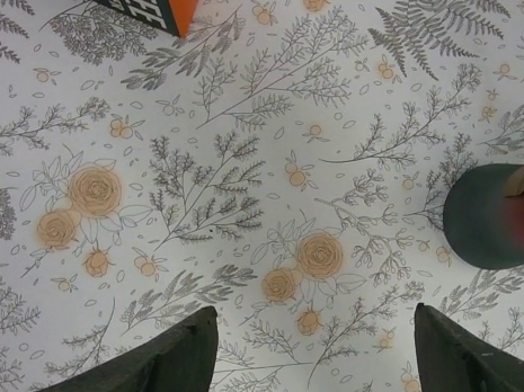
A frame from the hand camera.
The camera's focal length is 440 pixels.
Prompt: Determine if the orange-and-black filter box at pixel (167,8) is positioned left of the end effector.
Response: yes

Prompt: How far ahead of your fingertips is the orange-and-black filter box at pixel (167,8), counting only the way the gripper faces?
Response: 24.5 cm ahead.

